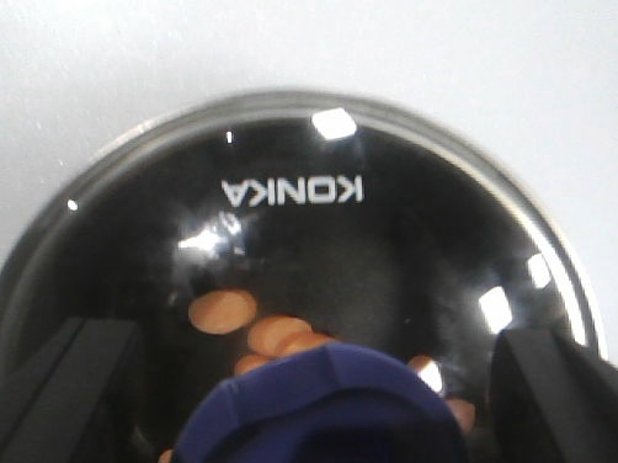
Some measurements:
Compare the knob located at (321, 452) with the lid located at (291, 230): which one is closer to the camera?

the knob

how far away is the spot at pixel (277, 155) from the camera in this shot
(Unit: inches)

9 inches

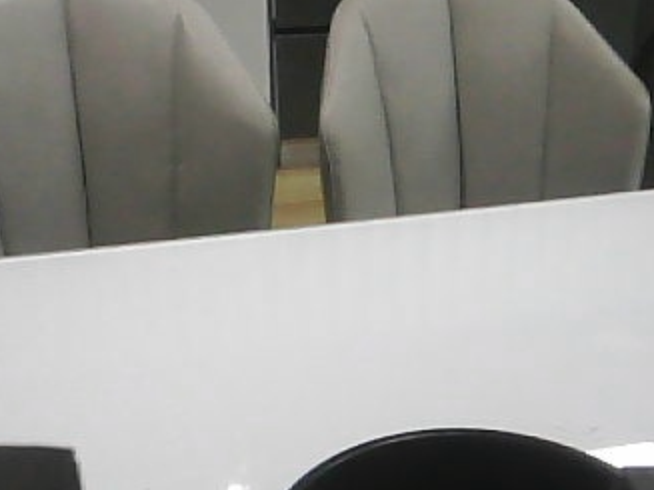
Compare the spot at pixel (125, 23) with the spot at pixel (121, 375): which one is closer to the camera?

the spot at pixel (121, 375)

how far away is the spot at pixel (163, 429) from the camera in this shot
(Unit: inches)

24 inches

